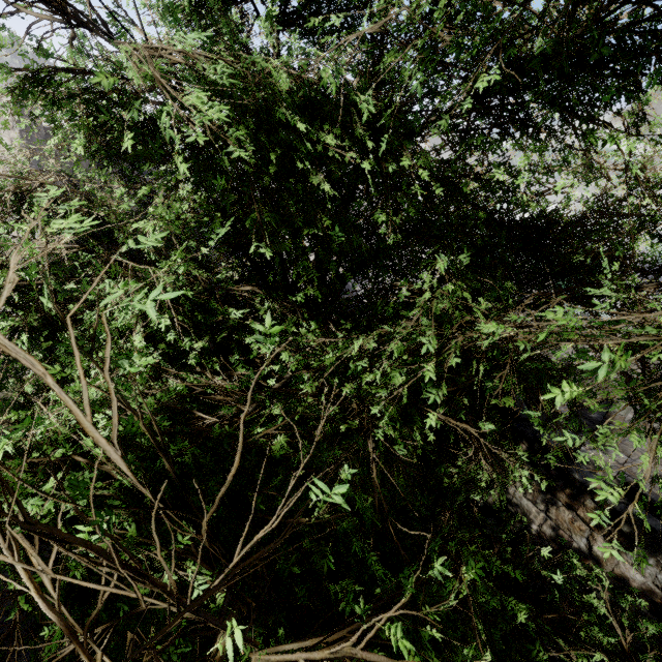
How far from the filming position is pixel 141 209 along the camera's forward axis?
5.90 m

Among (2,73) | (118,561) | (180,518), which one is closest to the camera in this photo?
(118,561)

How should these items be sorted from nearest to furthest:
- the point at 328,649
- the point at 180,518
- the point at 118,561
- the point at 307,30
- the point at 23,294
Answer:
the point at 118,561 < the point at 328,649 < the point at 180,518 < the point at 307,30 < the point at 23,294

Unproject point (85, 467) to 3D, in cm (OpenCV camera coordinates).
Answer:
(-132, 73, 178)

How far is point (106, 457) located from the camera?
185 centimetres

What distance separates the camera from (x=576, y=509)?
502cm

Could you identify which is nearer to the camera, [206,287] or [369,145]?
[369,145]

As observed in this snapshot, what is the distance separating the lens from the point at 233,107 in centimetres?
225

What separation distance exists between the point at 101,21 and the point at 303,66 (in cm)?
145

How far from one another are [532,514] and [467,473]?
1835 mm

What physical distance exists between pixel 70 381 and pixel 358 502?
3082mm

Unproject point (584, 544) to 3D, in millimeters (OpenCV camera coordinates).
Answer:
(3791, 3189, 4941)

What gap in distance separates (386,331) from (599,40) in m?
2.65

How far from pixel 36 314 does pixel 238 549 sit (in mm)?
3371

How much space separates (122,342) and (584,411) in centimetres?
1903

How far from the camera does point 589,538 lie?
16.0ft

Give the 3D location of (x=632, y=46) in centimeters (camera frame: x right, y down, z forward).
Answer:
(174, -164, 191)

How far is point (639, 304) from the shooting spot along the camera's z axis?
12.3 feet

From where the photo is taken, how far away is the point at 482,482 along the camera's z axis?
15.5 feet

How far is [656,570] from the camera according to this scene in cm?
415

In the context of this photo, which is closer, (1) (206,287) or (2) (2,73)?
(2) (2,73)

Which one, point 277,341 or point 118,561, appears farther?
point 277,341

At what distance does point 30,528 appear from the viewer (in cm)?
113
